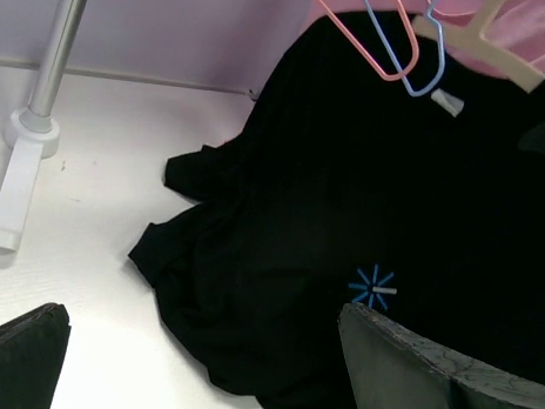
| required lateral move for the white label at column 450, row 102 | Right. |
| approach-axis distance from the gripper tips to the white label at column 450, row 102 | 11.9 inches. |
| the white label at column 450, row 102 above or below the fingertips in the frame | Above. |
